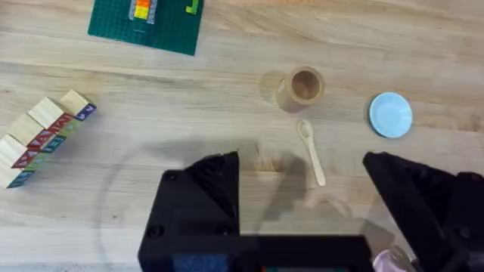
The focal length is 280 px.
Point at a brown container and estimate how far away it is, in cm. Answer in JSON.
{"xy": [304, 85], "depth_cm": 43.2}
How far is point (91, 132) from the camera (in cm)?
40.2
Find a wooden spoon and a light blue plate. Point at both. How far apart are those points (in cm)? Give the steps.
Wooden spoon: at (311, 151), depth ≈ 44.8 cm
Light blue plate: at (390, 114), depth ≈ 47.5 cm
Offset across the image ≈ 15.6 cm
Depth offset = 47.5 − 44.8 = 2.7 cm
Total distance = √(offset across the image² + depth offset²) = √(15.6² + 2.7²) = 15.8 cm
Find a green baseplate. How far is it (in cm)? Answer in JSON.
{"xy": [147, 22], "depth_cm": 36.7}
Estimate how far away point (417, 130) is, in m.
0.48
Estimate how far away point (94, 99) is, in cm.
40.7
